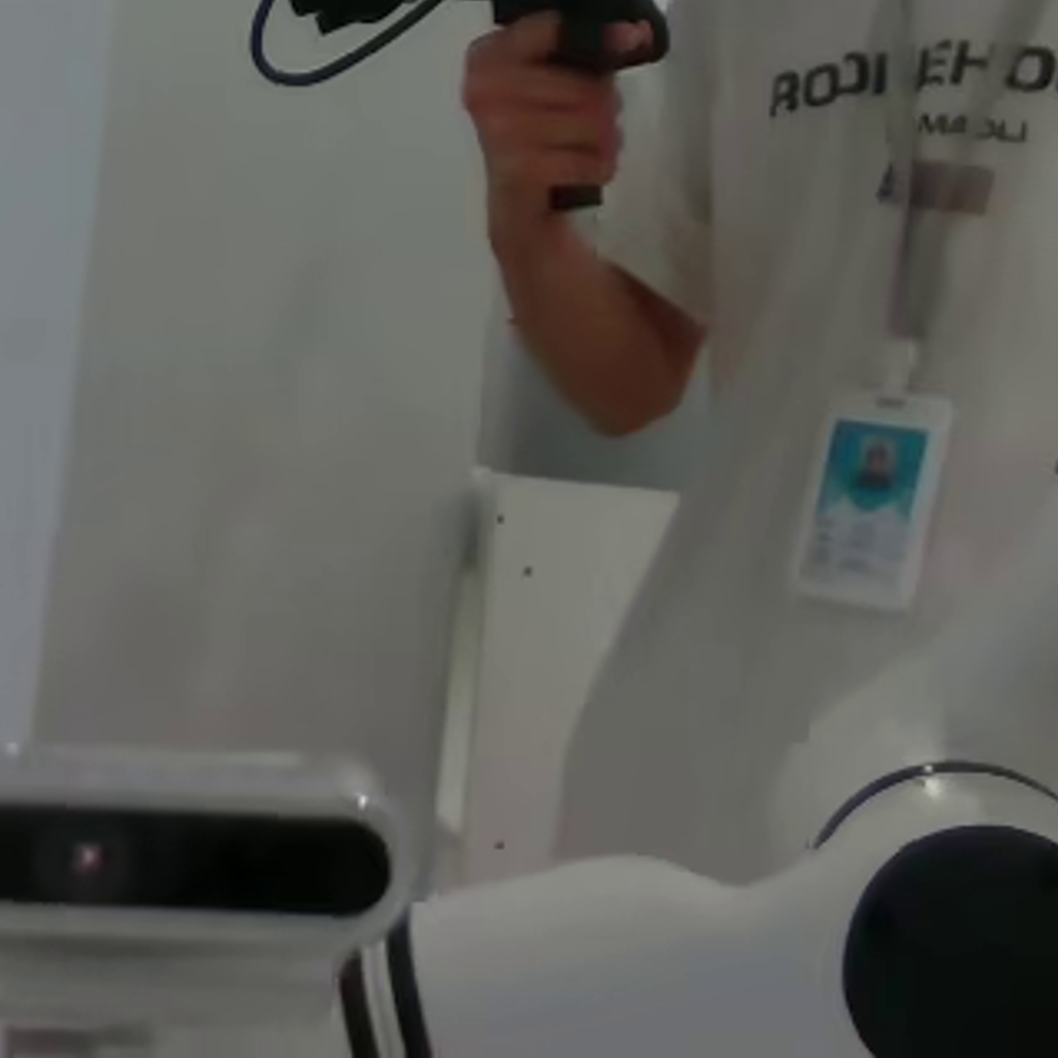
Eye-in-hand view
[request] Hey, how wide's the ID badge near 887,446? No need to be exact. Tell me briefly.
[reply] Something like 6 centimetres.
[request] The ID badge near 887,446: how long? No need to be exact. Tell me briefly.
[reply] Probably 10 centimetres.
